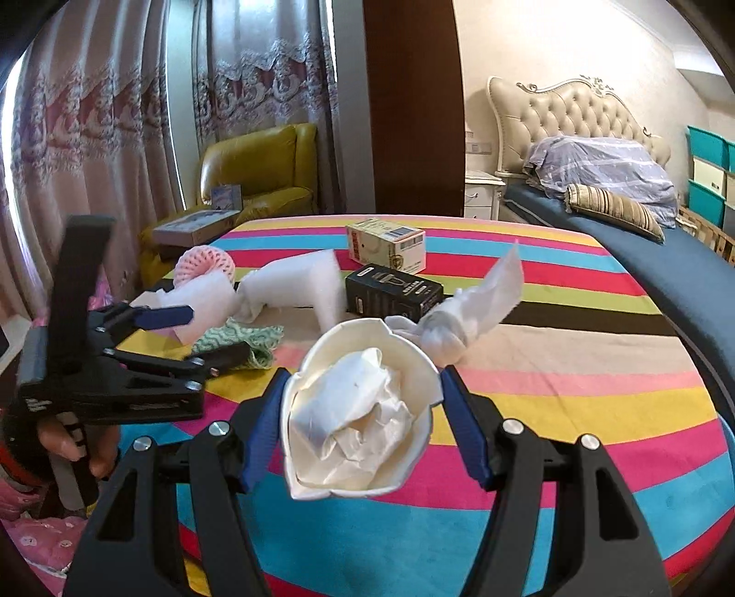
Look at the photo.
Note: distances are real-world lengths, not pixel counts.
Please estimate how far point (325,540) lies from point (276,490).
around 4.5 cm
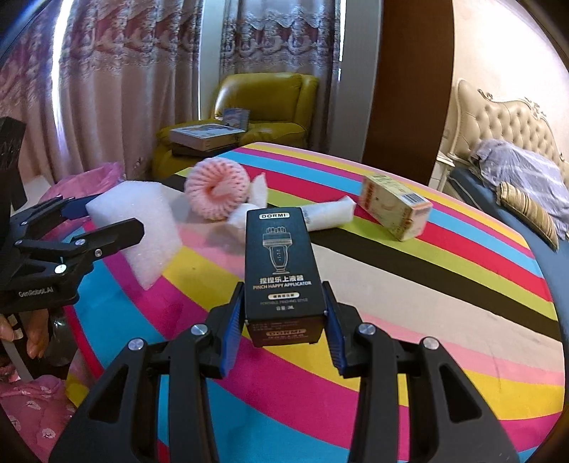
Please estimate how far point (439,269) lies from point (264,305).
around 23.2 cm
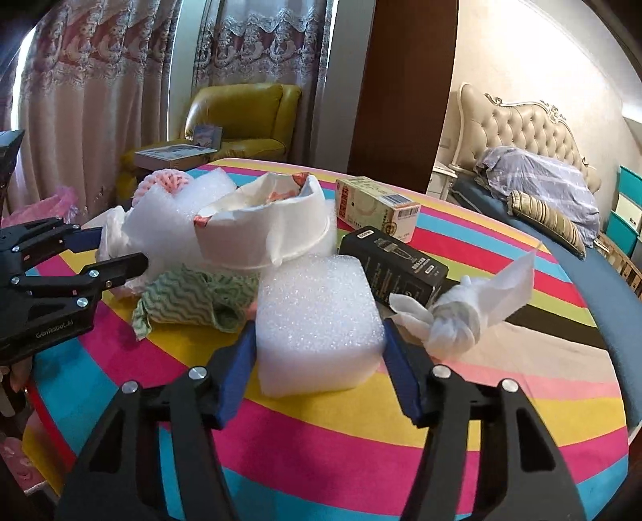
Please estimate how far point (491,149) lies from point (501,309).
around 181.0 cm
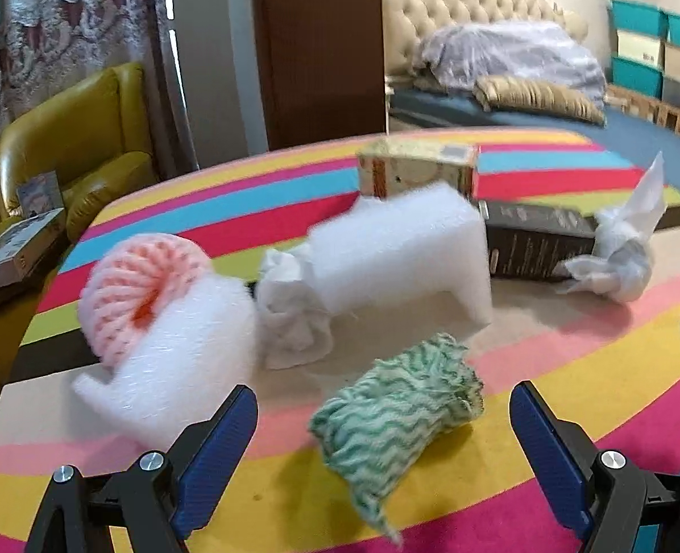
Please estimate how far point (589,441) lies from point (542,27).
around 232.5 cm
